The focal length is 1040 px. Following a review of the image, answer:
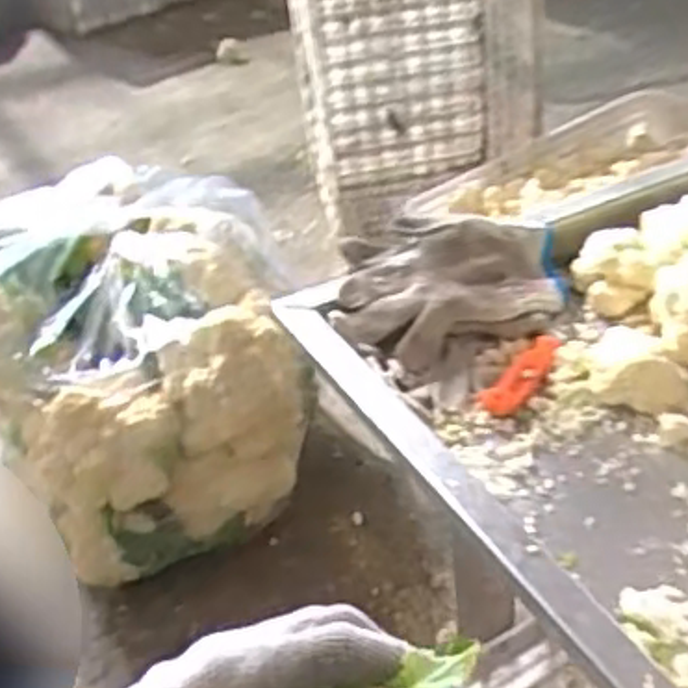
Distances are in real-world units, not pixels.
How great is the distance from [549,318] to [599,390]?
11.4cm

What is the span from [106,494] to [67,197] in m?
0.42

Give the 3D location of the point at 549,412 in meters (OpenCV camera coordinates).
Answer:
(0.152, 0.051, 0.766)

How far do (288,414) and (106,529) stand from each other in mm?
236

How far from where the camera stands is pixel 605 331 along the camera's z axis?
0.84 meters

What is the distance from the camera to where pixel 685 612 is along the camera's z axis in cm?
61.0

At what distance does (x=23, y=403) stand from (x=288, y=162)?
3.780 ft

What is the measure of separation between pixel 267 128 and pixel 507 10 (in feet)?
2.24

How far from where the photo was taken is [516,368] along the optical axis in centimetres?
79.5

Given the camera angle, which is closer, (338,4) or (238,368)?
(238,368)

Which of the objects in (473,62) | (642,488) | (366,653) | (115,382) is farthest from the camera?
(473,62)

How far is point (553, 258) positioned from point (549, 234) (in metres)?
0.03

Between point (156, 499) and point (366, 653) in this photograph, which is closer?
point (366, 653)

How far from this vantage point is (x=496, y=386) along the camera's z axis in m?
0.78

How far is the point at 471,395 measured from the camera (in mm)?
775

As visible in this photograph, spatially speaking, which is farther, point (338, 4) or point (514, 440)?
point (338, 4)

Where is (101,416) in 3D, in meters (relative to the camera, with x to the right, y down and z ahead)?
(-0.262, 0.078, 1.128)

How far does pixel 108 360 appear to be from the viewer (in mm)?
1131

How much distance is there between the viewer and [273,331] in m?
1.11

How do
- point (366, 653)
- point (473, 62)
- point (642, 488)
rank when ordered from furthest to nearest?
1. point (473, 62)
2. point (642, 488)
3. point (366, 653)

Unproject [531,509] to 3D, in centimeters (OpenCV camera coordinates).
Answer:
(12.5, 11.0, 69.5)

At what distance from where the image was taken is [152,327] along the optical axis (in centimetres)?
113.8

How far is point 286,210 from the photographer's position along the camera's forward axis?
2.13 metres
